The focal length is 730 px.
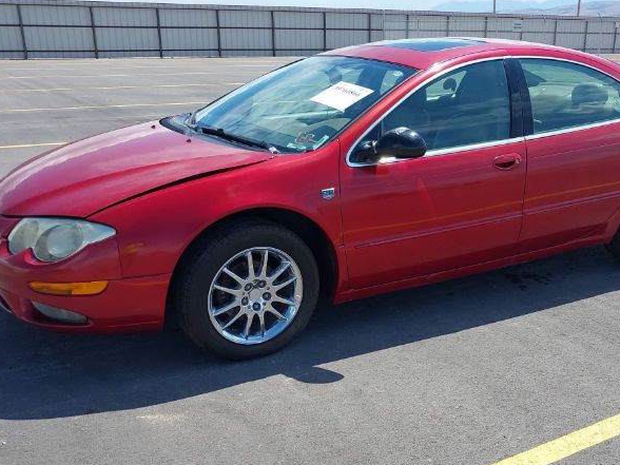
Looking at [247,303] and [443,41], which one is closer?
[247,303]

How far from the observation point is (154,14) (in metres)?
35.0

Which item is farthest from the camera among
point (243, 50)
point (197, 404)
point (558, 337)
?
point (243, 50)

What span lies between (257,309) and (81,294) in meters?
0.88

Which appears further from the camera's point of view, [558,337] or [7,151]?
[7,151]

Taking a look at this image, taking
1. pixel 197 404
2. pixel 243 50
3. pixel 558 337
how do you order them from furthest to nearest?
pixel 243 50 → pixel 558 337 → pixel 197 404

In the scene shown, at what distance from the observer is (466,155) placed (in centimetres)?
425

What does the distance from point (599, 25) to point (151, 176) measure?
152ft

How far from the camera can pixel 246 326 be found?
388cm

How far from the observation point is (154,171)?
12.3 feet

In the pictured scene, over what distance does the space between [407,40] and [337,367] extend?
245cm

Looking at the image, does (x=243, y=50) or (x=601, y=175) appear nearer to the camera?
(x=601, y=175)

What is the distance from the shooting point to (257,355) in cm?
391

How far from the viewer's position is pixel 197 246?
3.67m

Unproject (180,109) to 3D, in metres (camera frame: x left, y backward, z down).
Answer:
(2.41, -13.96, -2.30)

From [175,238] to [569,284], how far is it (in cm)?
289

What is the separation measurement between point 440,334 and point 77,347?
2.04 meters

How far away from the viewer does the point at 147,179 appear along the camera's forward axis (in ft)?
12.1

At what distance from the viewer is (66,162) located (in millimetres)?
4130

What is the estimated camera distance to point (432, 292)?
16.1ft

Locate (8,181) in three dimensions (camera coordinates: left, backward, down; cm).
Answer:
(165, -413, -27)

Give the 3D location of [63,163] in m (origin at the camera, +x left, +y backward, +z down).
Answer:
(1.35, -4.13, -0.37)

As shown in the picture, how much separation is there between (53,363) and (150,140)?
137cm
